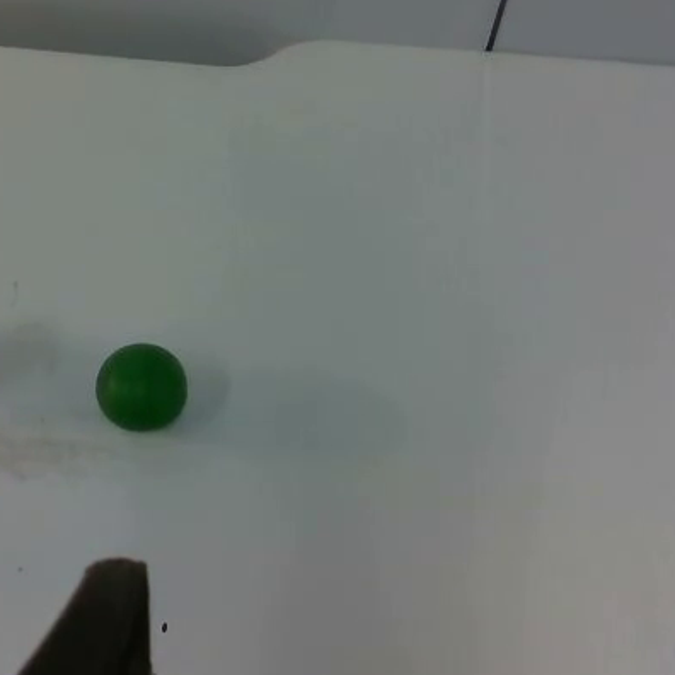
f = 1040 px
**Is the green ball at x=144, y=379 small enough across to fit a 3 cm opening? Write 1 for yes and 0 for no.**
0

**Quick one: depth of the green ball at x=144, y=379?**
49.3 cm

